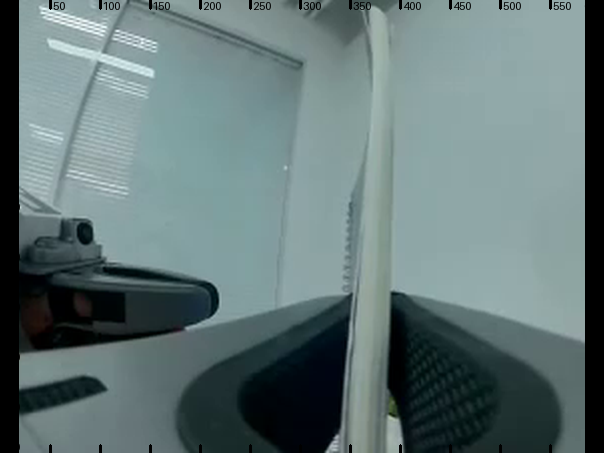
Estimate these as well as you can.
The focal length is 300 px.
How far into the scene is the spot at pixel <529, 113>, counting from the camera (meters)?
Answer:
Maybe 0.69 m.
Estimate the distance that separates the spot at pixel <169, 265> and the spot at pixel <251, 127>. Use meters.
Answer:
Somewhere around 0.78 m.
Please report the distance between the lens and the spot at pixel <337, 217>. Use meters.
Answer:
The depth is 1.55 m.
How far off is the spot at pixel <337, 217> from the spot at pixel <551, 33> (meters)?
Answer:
Looks like 1.23 m.
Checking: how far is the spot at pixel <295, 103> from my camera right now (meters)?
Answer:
1.62 m.
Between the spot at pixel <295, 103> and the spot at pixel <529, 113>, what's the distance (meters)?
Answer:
Around 1.24 m.
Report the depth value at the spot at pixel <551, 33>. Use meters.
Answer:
Maybe 0.59 m.
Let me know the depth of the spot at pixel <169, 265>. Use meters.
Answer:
The depth is 1.43 m.
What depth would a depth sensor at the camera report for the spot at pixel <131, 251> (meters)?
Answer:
Roughly 1.36 m.
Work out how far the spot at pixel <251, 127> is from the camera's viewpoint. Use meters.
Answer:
It's roughly 1.54 m from the lens.
